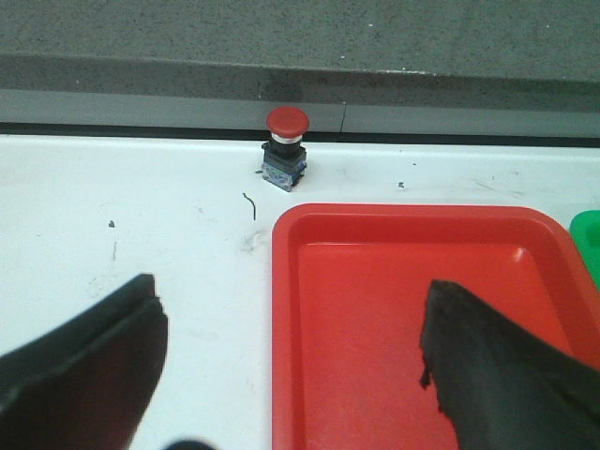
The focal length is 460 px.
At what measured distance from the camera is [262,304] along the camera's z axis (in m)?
0.37

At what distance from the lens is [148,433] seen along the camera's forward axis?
0.31m

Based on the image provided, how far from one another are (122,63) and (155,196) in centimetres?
12.3

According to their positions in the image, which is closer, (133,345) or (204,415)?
(133,345)

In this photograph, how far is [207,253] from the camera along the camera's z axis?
1.315 ft

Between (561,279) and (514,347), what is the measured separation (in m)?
0.36

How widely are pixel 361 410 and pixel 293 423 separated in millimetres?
56

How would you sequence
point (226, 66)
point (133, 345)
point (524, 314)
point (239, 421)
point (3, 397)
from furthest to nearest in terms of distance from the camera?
point (226, 66) → point (524, 314) → point (239, 421) → point (133, 345) → point (3, 397)

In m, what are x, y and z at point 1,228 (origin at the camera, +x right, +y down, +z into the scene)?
(-0.259, 0.021, 0.402)

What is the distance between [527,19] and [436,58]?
0.15 m

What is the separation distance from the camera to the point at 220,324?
36.0 cm

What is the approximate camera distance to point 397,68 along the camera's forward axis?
43.6 cm

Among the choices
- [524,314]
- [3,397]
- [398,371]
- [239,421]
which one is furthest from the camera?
[524,314]

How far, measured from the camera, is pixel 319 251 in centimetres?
40.9

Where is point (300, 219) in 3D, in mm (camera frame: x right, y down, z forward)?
(0, 13, 396)

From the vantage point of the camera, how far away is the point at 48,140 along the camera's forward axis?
0.47 metres

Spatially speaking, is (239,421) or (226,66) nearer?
(239,421)

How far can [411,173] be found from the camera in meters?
0.48

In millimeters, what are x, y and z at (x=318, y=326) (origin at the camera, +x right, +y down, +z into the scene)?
(14, 96, 363)

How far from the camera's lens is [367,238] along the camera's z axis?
415mm

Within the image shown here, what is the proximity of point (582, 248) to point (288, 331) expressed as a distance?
0.873 feet

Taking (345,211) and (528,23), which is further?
(528,23)

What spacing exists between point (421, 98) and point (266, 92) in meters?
0.15
